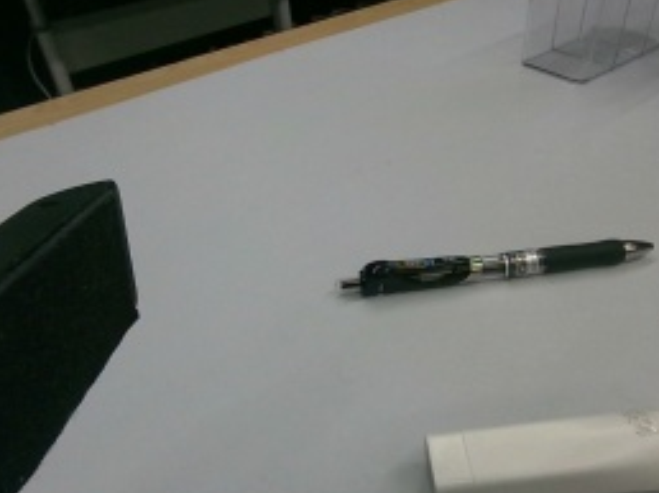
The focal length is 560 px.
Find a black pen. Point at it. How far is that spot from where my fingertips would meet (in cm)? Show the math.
Where the fingertips would meet: pixel (409, 234), depth ≈ 11.2 cm
Black pen: pixel (496, 264), depth ≈ 25.4 cm
Ahead = object depth − fingertip depth = 25.4 − 11.2 = 14.2 cm
Right of the fingertips ≈ 5.3 cm
Down from the fingertips ≈ 1.6 cm
Total distance = √(ahead² + right² + down²) = √(14.2² + 5.3² + 1.6²) = 15.2 cm
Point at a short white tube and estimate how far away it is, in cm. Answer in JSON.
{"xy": [570, 455], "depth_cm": 16.7}
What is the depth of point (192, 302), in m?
0.258
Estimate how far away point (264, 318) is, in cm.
24.8
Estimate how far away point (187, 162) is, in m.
0.361
